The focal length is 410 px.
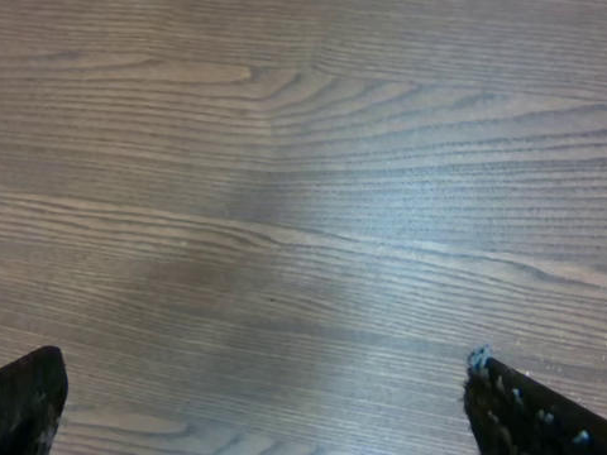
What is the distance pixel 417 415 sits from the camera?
1.020 feet

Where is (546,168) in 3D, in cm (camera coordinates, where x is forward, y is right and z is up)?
(31.8, 18.0, 4.4)

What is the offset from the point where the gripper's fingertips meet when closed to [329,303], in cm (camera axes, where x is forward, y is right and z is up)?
(22.1, 2.7, -2.4)

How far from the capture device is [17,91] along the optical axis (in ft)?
1.078

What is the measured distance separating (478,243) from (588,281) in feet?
0.269

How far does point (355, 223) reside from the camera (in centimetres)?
31.8

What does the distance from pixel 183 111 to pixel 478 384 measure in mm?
297

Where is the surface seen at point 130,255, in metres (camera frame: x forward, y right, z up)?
(0.320, -0.139, -0.023)

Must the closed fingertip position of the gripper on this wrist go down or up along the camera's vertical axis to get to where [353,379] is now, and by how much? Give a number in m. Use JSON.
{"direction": "down", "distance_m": 0.081}

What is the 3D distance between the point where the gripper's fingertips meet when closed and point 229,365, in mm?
237

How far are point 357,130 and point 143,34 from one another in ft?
0.633

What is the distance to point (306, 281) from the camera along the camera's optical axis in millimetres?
317

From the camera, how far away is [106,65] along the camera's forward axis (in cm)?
32.8

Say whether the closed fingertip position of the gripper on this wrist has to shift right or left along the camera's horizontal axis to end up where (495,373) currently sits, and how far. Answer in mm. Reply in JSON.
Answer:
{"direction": "right", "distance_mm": 48}

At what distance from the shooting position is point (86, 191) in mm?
323

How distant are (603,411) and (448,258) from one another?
153 millimetres

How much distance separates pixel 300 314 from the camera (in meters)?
0.316

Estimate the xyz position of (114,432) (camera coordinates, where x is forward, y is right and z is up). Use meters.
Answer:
(0.314, -0.151, -0.164)

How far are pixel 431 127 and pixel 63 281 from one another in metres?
0.316

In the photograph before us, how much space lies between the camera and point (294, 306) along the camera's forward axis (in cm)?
31.6

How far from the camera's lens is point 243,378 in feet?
1.031

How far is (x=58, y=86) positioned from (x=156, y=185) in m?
0.121
